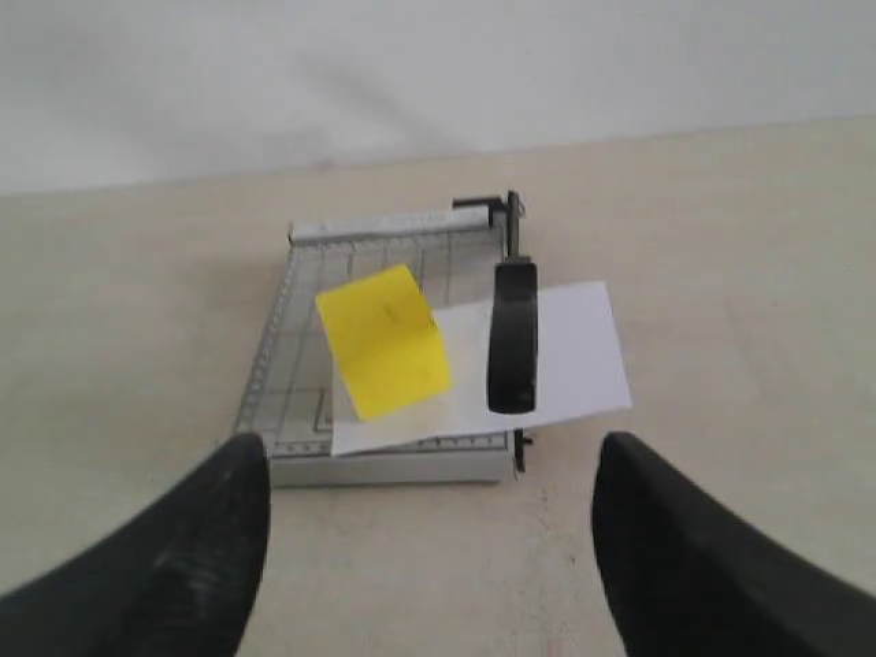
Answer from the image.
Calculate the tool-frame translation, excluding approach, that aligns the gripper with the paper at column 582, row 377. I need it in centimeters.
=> In the end effector's frame, pointing the fingers straight at the paper at column 582, row 377 calls for a shift of 9.6 centimetres right and 12.1 centimetres down.
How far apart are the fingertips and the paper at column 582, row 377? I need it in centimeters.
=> The distance from the fingertips to the paper at column 582, row 377 is 31.9 centimetres.
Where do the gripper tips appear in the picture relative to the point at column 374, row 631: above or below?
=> In the picture, the gripper tips are above the point at column 374, row 631.
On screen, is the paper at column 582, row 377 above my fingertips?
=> Yes.
